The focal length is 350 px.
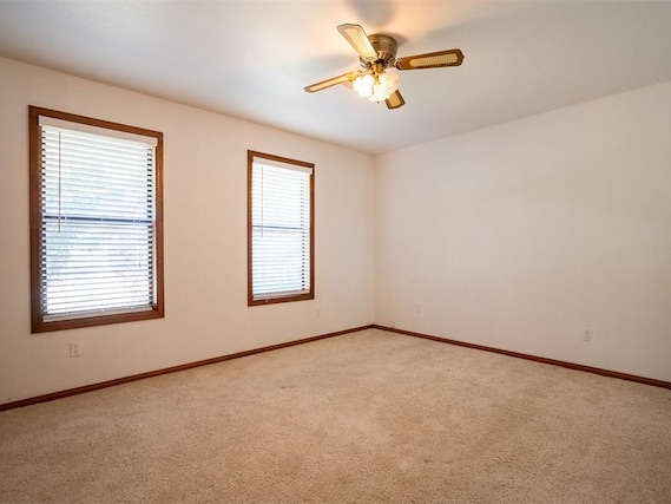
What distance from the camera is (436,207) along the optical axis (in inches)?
182

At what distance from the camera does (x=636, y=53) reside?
8.29 feet

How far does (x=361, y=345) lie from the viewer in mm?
4345

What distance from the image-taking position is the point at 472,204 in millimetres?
4275

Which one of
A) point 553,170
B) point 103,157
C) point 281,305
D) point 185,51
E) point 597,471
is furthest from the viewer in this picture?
point 281,305

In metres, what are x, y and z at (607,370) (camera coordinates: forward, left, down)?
(3.28, -2.55, 1.11)

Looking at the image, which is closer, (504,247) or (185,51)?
(185,51)

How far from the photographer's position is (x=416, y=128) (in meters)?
4.09

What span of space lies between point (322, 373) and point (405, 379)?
2.54ft

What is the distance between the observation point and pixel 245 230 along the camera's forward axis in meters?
3.95

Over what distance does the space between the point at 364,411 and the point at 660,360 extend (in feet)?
8.68

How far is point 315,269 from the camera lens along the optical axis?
465cm

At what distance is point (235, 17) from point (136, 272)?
232 cm

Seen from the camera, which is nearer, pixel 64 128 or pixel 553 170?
pixel 64 128

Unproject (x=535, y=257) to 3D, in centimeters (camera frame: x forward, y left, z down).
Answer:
(375, -215, 6)

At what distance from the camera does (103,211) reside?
3.06m

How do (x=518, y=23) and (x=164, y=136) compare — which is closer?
(x=518, y=23)

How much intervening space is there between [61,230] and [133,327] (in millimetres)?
995

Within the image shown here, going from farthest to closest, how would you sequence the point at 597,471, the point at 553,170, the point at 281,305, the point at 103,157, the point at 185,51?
the point at 281,305 > the point at 553,170 > the point at 103,157 > the point at 185,51 > the point at 597,471

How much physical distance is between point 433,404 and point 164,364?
2.47m

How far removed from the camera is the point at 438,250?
15.1ft

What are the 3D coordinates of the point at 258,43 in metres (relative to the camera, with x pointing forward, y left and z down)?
(2.41, 0.52, -1.43)

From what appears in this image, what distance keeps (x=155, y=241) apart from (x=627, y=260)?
4.37 m
